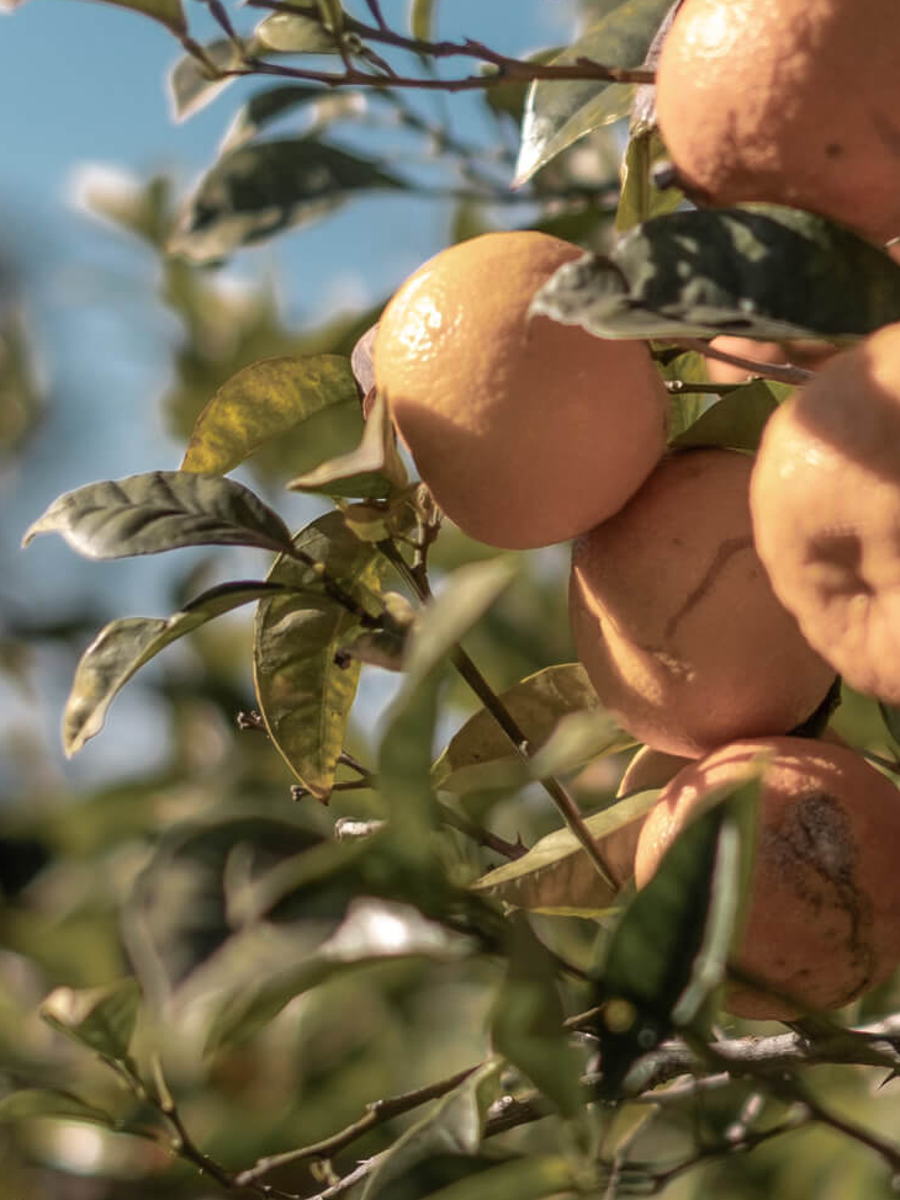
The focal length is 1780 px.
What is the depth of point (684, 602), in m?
0.544
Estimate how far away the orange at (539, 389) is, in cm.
53.3
